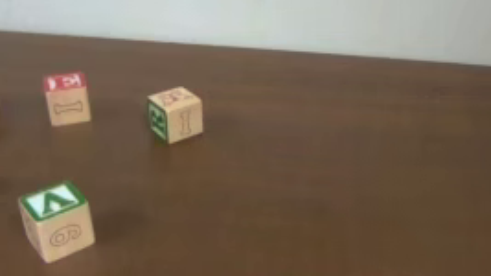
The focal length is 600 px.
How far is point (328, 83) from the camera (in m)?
0.57
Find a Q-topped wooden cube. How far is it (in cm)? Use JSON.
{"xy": [173, 105], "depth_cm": 44.9}
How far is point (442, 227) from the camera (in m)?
0.39
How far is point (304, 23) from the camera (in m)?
0.61
